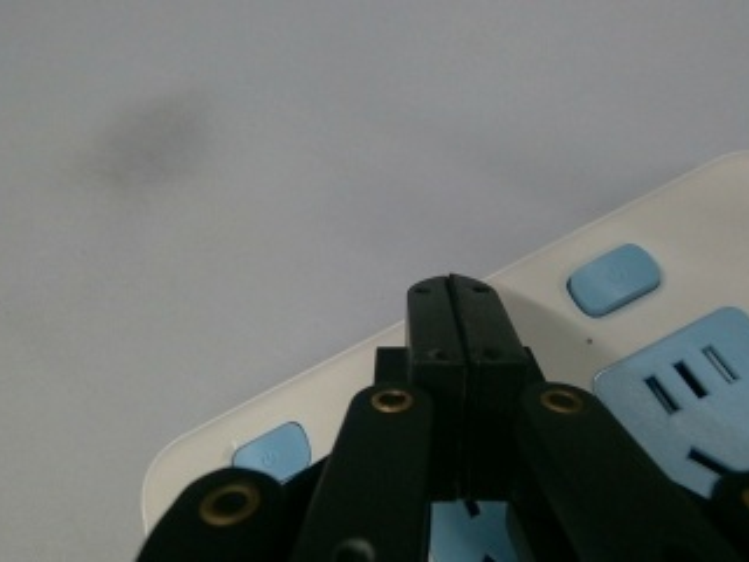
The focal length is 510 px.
> How far does the camera sit from the rounded blue button at [612, 279]? Answer in cm.
around 10.9 centimeters
> what length is the rounded blue button at [612, 279]
Answer in cm.
around 1.9 centimeters
> How much is the width of the rounded blue button at [612, 279]? Answer in cm.
around 1.1 centimeters
